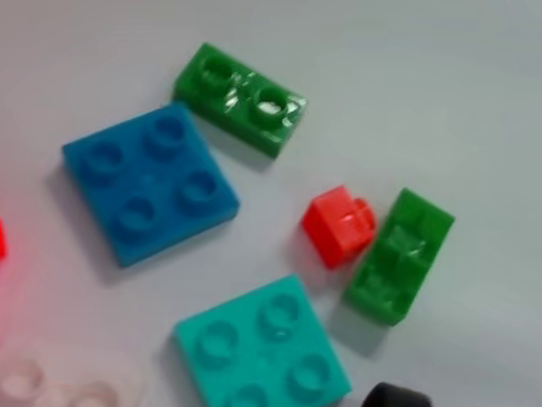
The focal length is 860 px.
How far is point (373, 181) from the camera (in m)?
0.23
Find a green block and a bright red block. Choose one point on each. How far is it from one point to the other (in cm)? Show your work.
Green block: pixel (223, 91), depth ≈ 21.6 cm
Bright red block: pixel (339, 222), depth ≈ 20.8 cm
Difference in the image plane ≈ 4.4 cm
Depth difference = 21.6 - 20.8 = 0.8 cm
Distance = sqrt(difference in the image plane^2 + depth difference^2) = sqrt(4.4^2 + 0.8^2) = 4.5 cm
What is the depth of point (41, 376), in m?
0.18
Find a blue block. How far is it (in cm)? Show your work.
Location: (151, 183)
Edge pixels: (124, 122), (178, 241)
Apparent span = sqrt((178 - 124)^2 + (241 - 122)^2) = 131 px
Real span ≈ 3.2 cm
Depth = focal length * real span / apparent span = 860 * 3.2 / 131 = 21.0 cm
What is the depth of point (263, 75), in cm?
22.2
